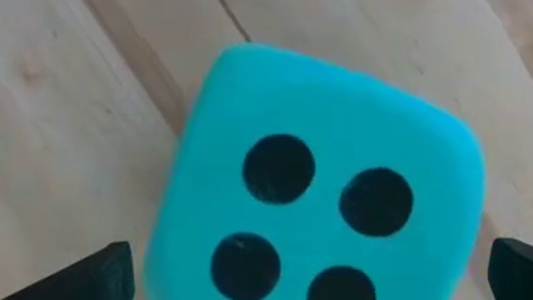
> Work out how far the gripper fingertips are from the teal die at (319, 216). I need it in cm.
The distance separating the teal die at (319, 216) from the fingertips is 1.5 centimetres.
